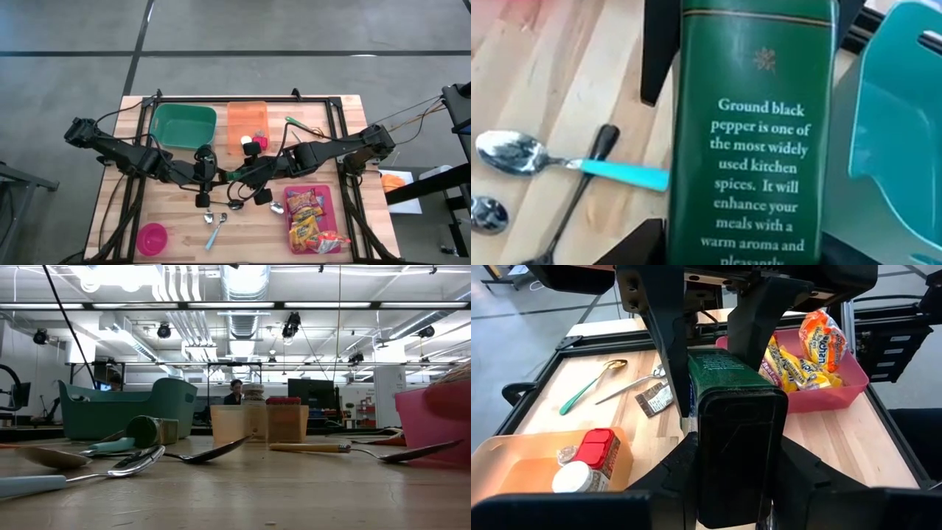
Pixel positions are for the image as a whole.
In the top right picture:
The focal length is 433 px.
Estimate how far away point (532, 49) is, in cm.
41.8
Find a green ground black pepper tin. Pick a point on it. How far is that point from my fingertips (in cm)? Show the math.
Where the fingertips would meet: at (730, 241), depth ≈ 10.9 cm
Green ground black pepper tin: at (754, 171), depth ≈ 7.5 cm
Ahead = object depth - fingertip depth = 7.5 - 10.9 = -3.4 cm
Right of the fingertips ≈ 0.1 cm
Down from the fingertips ≈ -1.8 cm
Straight-line distance = sqrt(ahead^2 + right^2 + down^2) = sqrt((-3.4)^2 + 0.1^2 + (-1.8)^2) = 3.8 cm
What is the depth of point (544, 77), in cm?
40.9
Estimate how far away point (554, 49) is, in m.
0.426
